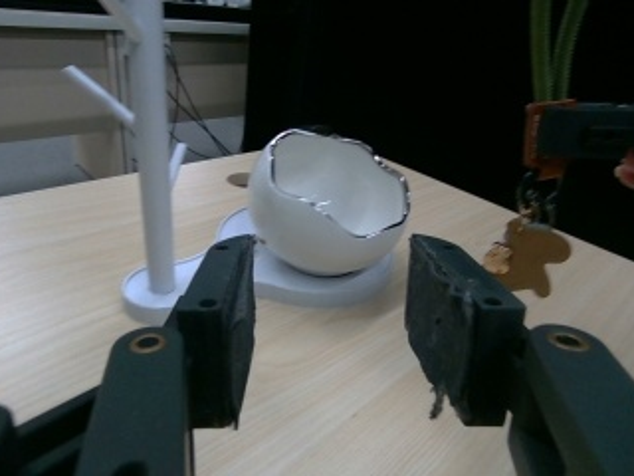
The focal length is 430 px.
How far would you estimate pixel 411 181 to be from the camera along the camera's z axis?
24.70 inches

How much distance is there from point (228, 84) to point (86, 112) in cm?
58.9

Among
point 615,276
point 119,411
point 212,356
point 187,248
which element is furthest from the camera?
point 615,276

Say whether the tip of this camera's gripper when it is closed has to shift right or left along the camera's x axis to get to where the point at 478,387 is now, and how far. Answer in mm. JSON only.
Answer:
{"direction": "right", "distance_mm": 24}

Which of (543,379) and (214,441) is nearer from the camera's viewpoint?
(543,379)

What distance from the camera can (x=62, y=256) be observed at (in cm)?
36.1

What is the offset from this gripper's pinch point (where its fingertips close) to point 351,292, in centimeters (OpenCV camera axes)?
(2.3, 3.7, 24.1)

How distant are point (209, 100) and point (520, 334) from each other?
188.5 cm

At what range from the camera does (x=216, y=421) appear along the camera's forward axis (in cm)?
7.8

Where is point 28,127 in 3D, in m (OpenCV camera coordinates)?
(-0.969, -0.369, 1.395)

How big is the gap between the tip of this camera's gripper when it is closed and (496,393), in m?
0.049

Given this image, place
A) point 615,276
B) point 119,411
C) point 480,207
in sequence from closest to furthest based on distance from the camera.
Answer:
point 119,411, point 615,276, point 480,207

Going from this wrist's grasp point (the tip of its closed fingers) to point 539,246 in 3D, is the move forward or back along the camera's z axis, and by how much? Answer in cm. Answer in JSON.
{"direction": "forward", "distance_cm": 13.4}

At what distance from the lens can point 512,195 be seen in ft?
3.658

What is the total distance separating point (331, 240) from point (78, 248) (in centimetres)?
23.2

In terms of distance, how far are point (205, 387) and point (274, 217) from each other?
25.0 cm

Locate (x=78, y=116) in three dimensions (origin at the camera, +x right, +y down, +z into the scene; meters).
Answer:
(-0.851, -0.434, 1.489)

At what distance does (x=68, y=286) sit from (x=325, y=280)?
0.205 m

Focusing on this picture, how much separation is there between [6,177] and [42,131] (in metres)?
0.602

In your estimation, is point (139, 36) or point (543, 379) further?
point (139, 36)

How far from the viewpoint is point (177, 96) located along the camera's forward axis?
1671 millimetres

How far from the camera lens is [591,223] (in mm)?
996

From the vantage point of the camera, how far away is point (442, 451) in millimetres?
253

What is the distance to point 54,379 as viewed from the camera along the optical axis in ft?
0.832

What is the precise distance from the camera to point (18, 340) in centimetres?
27.5

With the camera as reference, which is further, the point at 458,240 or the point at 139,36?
the point at 458,240

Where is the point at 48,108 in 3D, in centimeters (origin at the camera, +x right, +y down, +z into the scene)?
(-90.8, -43.9, 140.8)
